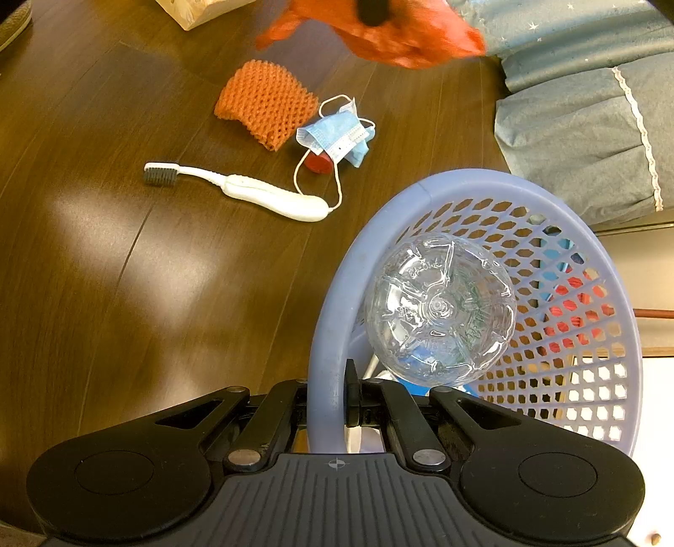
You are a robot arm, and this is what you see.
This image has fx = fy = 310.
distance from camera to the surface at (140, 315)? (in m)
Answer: approx. 0.215 m
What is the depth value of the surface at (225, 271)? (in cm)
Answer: approx. 25.4 cm
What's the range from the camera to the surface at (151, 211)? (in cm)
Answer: approx. 22.4 cm
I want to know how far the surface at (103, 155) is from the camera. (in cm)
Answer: approx. 20.0 cm
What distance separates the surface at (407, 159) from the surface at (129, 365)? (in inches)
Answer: approx. 15.8 in
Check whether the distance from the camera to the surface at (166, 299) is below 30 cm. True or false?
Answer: true
